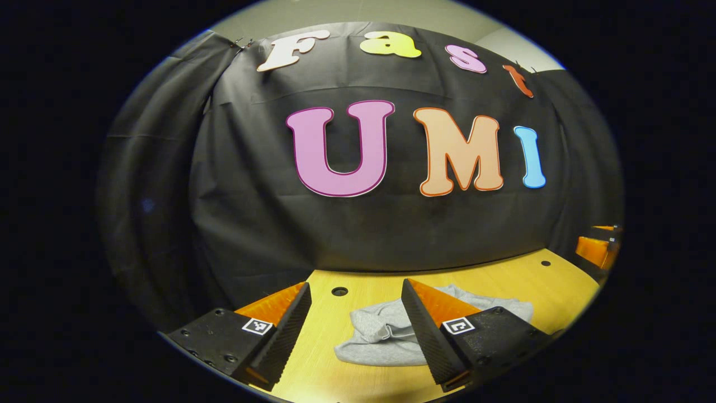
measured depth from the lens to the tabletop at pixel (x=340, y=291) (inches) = 20.0
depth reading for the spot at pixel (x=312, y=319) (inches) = 14.6
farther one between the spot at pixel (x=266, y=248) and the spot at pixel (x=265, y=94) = spot at pixel (x=266, y=248)
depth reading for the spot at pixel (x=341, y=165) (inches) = 17.7
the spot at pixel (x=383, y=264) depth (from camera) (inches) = 21.5
